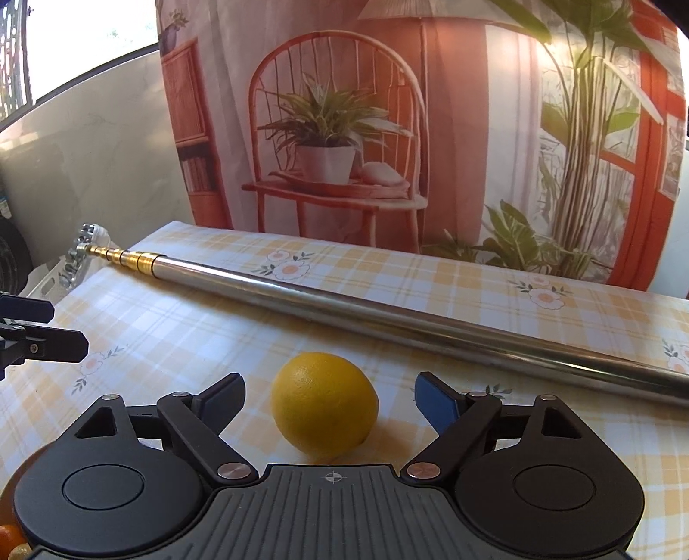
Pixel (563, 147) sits 38 centimeters from the camera.
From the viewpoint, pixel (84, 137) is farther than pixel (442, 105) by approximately 38 centimeters.
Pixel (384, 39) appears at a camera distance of 42 centimeters.
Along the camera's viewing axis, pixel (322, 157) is 63 centimeters out.
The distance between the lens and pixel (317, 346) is 25 centimeters.
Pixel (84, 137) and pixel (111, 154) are 16 centimeters apart.
